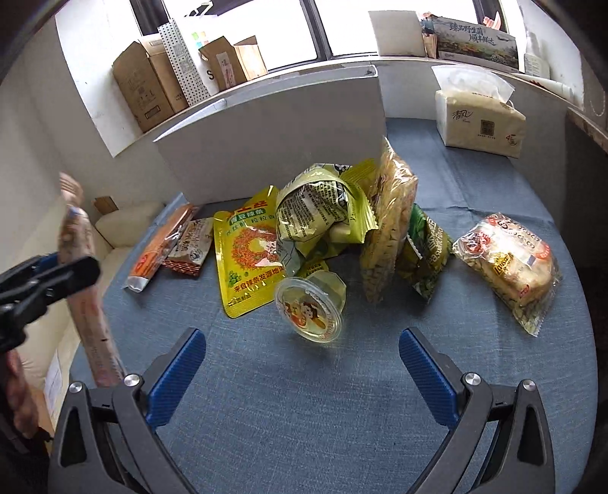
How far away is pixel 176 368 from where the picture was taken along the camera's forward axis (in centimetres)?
7.8

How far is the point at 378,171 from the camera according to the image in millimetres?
154

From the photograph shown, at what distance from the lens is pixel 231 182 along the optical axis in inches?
10.71

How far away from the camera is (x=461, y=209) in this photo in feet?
0.598

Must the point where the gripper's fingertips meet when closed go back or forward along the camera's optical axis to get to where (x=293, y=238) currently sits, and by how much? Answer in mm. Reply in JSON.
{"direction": "forward", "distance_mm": 27}

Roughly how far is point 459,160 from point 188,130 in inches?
13.52

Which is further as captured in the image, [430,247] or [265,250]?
[265,250]

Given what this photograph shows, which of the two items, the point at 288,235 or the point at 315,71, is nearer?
the point at 288,235

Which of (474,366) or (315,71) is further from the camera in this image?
(315,71)

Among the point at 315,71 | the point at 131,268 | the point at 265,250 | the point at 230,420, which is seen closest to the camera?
the point at 230,420

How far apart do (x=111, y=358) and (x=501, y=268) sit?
10.95 inches

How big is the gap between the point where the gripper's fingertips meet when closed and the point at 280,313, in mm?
42

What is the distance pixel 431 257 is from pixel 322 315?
76 millimetres

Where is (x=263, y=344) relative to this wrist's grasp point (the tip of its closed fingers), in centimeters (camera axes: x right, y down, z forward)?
(-2.6, 2.0, 2.5)

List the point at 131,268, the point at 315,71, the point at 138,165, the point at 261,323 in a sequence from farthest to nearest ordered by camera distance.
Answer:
1. the point at 138,165
2. the point at 315,71
3. the point at 131,268
4. the point at 261,323

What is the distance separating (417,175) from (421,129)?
0.169 m

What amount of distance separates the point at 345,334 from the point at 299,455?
0.082m

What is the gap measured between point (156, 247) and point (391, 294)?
25.8 centimetres

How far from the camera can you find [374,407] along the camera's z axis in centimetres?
10.9

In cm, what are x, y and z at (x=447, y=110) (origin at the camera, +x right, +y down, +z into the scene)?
(20.1, -20.8, 21.9)

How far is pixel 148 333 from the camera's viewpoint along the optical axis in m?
0.187

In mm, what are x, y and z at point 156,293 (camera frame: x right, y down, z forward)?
(-156, 33, 219)

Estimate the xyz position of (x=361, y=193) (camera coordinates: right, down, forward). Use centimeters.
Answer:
(4.1, -4.6, 14.7)

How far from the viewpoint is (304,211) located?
0.156m

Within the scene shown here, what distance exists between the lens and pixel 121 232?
0.843 meters

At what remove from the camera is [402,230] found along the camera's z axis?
0.116m

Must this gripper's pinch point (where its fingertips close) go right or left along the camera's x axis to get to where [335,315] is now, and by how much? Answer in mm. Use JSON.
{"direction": "right", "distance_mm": 18}
